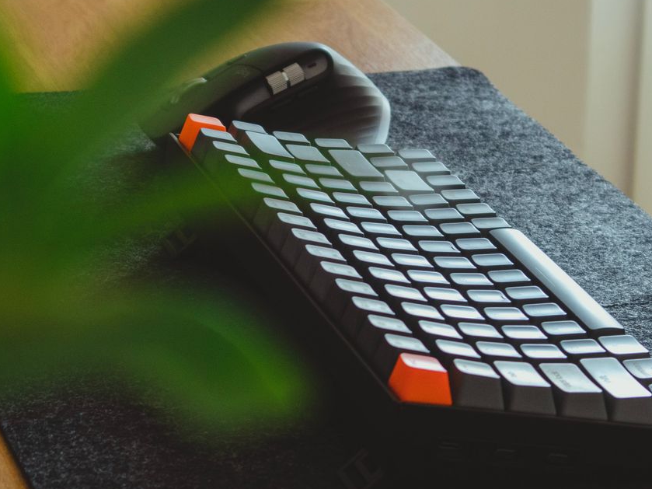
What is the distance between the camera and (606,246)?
69 centimetres

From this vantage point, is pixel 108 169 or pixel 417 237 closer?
pixel 108 169

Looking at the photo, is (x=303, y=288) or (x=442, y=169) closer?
(x=303, y=288)

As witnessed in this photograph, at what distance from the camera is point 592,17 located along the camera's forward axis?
2.12m

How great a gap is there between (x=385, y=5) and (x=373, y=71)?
0.17 meters

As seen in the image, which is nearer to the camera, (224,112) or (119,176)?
(119,176)

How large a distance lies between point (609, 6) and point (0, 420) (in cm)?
177

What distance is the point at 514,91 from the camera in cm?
220

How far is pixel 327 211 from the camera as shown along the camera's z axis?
59 cm

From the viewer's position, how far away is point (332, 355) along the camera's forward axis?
0.51 metres

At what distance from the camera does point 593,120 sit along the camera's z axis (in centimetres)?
218

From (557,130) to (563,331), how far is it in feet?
5.68

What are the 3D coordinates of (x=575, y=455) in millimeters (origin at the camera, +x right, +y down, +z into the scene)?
(95, 80, 479)

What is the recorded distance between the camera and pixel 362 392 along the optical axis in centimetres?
48

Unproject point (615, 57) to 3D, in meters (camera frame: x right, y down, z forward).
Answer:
(0.49, -0.32, 2.15)

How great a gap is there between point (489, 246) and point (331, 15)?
0.46 metres

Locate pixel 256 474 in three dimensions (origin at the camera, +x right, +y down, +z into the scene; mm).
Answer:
(-27, 89, 488)

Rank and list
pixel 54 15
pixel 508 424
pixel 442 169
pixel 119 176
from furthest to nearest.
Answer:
pixel 54 15 → pixel 442 169 → pixel 508 424 → pixel 119 176

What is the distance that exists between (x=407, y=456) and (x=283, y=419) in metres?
0.06

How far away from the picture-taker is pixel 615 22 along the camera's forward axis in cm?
213

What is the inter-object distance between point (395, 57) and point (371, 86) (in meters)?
0.16

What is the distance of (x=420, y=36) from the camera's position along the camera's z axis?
1001mm

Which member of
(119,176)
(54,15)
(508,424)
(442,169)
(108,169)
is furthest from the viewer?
(54,15)
